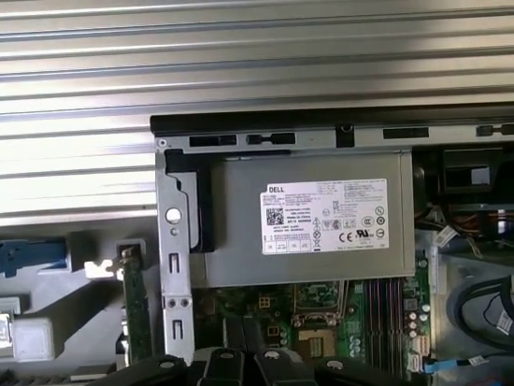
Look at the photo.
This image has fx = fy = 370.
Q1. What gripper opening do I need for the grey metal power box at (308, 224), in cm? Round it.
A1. approximately 7 centimeters

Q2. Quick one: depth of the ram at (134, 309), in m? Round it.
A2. approximately 0.31 meters

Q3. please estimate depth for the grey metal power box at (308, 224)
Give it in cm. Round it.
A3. approximately 22 centimeters

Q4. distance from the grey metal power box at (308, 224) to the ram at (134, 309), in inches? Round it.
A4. approximately 7 inches

